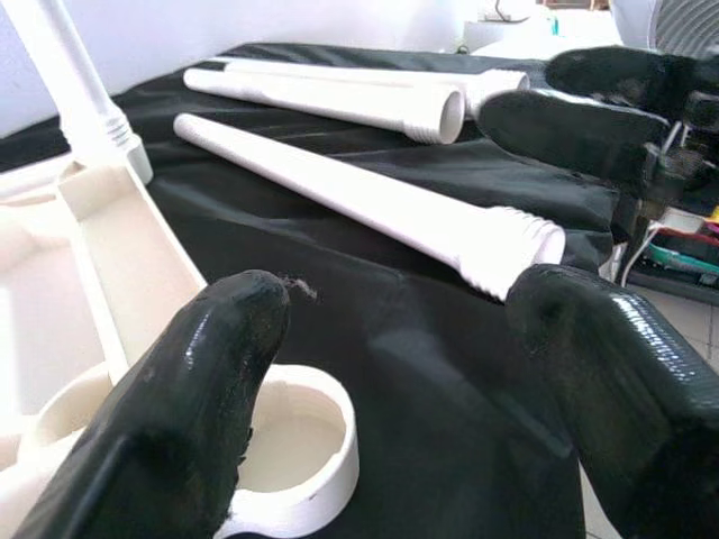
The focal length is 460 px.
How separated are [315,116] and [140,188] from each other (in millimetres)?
202

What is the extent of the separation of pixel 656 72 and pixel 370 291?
0.526ft

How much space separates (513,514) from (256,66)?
516mm

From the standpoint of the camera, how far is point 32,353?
0.671 feet

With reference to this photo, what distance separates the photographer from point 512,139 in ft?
0.616

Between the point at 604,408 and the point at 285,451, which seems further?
the point at 285,451

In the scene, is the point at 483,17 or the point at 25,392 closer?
the point at 25,392

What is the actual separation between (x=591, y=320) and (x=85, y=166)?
0.355m

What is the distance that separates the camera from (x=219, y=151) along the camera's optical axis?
36.6 centimetres

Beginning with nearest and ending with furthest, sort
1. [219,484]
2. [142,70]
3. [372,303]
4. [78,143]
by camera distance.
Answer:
[219,484] → [372,303] → [78,143] → [142,70]

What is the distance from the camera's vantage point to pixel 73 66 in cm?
30.5

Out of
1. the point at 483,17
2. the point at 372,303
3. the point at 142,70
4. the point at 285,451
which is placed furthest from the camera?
the point at 483,17

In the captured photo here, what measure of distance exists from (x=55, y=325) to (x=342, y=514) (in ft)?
0.545

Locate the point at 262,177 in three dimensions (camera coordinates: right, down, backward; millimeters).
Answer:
(-76, -71, -345)

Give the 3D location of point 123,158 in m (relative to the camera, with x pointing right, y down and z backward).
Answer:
(-0.174, -0.082, -0.327)

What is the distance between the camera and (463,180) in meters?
0.335

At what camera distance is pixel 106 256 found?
0.845 ft

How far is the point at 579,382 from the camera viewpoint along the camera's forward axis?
7.6 centimetres

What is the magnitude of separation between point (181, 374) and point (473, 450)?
141 mm

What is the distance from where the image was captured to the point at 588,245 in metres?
0.278

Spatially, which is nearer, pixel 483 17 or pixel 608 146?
pixel 608 146

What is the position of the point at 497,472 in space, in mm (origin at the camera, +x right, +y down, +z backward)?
(49, 74, -165)

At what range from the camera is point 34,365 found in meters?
0.197
